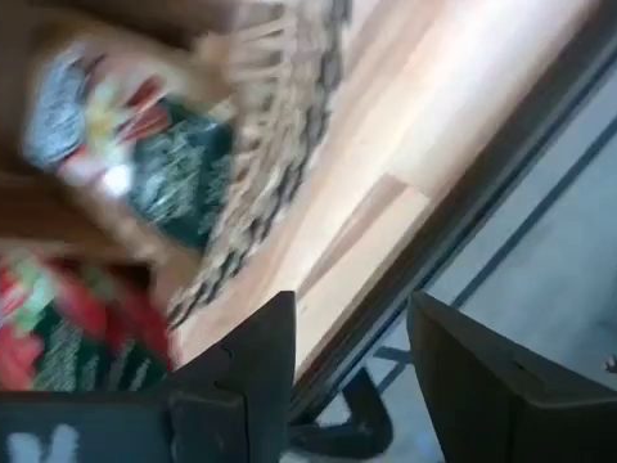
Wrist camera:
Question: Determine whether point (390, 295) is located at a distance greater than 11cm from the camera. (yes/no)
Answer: yes

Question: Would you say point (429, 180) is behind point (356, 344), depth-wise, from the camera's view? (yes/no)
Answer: no

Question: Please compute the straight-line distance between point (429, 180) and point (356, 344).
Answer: 11.9cm

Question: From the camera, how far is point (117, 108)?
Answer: 10.6cm

